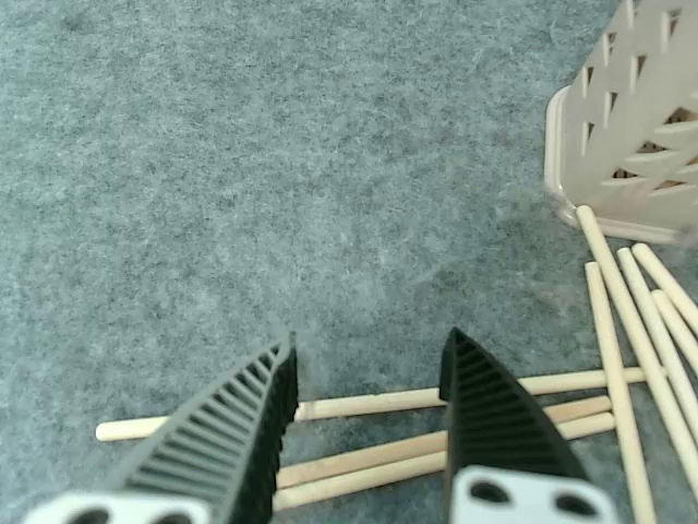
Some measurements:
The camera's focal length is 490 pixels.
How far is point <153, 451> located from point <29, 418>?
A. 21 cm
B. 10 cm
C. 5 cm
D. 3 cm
B
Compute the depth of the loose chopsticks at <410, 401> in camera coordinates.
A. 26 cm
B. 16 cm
B
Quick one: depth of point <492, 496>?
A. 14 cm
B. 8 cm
B
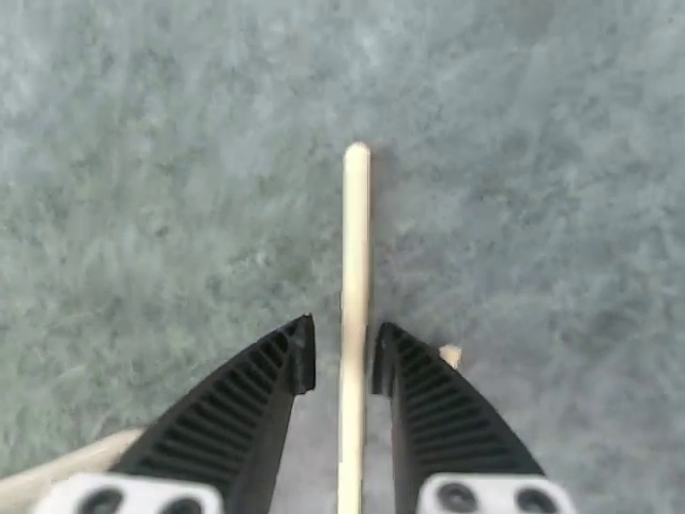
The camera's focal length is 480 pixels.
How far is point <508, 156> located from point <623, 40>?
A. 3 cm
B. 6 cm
A
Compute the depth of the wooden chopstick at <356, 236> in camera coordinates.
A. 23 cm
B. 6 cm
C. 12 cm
C
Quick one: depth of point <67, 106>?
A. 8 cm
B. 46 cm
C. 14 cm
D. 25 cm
C
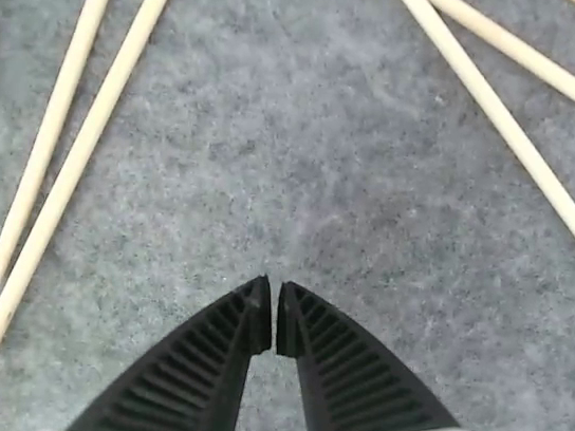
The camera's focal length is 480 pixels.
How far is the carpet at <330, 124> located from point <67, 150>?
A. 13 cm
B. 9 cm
B
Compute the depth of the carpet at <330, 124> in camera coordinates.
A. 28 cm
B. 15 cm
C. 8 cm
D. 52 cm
B
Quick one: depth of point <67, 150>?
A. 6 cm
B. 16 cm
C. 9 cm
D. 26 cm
B
